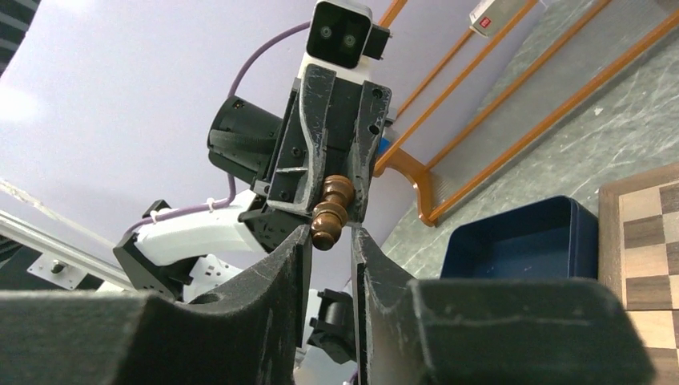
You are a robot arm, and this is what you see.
Operator: What's the straight distance from the spot at pixel x=187, y=22 over to the spot at pixel x=601, y=271?
1: 226.2 cm
2: 132.5 cm
3: 45.4 cm
4: 77.6 cm
Robot: 4
Operator: Compute the depth of the spot at pixel x=426, y=61 in camera coordinates.
1: 118.0 cm
2: 31.7 cm
3: 49.1 cm
4: 76.1 cm
Robot: 4
Operator: Depth reading at the spot at pixel x=94, y=293?
1: 3.4 cm
2: 5.4 cm
Robot: 1
Operator: In this picture, how far from the camera is the spot at pixel x=561, y=208?
1: 38.6 cm
2: 21.1 cm
3: 11.6 cm
4: 70.6 cm
Robot: 1
Operator: Tell me the distance between the camera and the spot at pixel x=601, y=271.
1: 32.4 cm
2: 61.4 cm
3: 17.1 cm
4: 116.5 cm
Robot: 1
Operator: quick check: the spot at pixel x=187, y=22 or the spot at pixel x=656, y=192 closer to cam?
1: the spot at pixel x=187, y=22
2: the spot at pixel x=656, y=192
Robot: 2
Operator: Camera distance of the spot at pixel x=621, y=38?
1: 50.0 cm
2: 91.4 cm
Robot: 1
Operator: Now find how far the spot at pixel x=94, y=293 is from the spot at pixel x=426, y=61.
1: 55.3 cm
2: 37.7 cm
3: 25.7 cm
4: 81.0 cm
Robot: 4
